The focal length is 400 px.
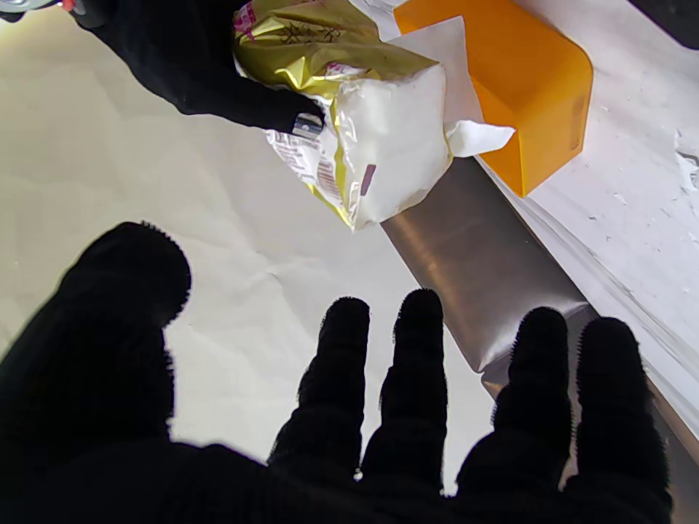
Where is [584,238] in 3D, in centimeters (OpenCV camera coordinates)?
(25.4, -2.6, 40.6)

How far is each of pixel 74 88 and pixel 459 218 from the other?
74.2cm

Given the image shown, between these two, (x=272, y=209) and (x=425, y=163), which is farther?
(x=272, y=209)

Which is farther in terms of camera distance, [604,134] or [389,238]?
[389,238]

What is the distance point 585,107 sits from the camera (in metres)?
0.262

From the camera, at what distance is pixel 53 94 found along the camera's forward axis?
0.796 meters

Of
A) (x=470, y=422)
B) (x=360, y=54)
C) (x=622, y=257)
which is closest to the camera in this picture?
(x=360, y=54)

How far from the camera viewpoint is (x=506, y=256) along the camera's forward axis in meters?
0.581

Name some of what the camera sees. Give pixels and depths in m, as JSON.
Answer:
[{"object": "pack", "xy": [360, 145], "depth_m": 0.206}, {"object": "orange box", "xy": [528, 88], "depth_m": 0.240}]

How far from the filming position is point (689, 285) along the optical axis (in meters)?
0.279

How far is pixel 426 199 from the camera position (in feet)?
2.040

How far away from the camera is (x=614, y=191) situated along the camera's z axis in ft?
0.982

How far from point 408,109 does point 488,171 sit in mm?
431

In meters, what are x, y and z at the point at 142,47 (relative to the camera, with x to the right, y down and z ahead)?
(-0.100, -0.105, 0.206)

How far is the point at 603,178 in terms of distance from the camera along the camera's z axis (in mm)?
303

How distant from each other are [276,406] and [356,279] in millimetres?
234

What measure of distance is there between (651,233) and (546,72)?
155mm

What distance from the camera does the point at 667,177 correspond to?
9.19 inches
